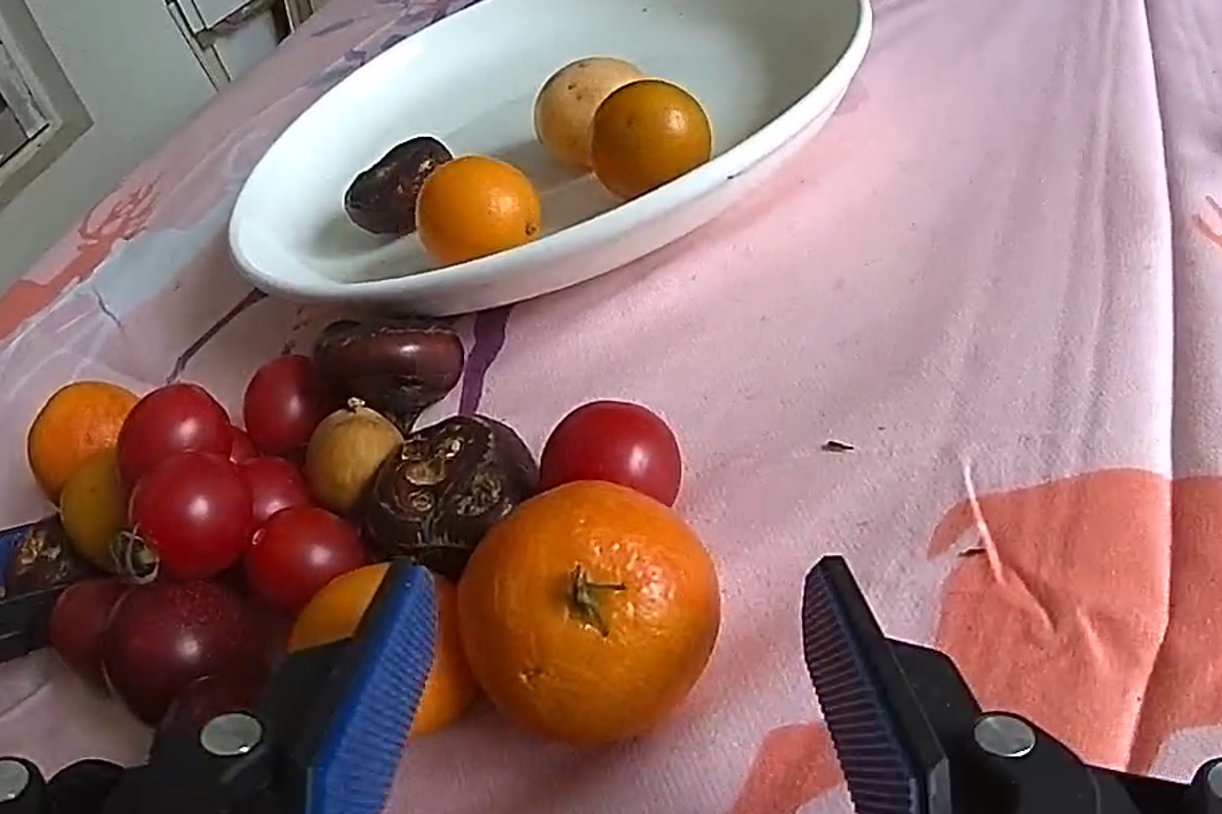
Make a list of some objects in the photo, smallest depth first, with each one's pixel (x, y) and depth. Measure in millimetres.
- orange fruit: [590, 610], 123 mm
- orange fruit: [336, 612], 139 mm
- red cherry tomato: [189, 516], 159 mm
- red cherry tomato: [627, 444], 166 mm
- red cherry tomato: [298, 550], 168 mm
- red cherry tomato: [173, 419], 183 mm
- red cherry tomato: [274, 484], 184 mm
- orange fruit: [93, 500], 199 mm
- red cherry tomato: [285, 401], 220 mm
- orange fruit: [82, 419], 223 mm
- orange fruit: [647, 134], 232 mm
- orange fruit: [471, 207], 236 mm
- small yellow fruit: [566, 105], 270 mm

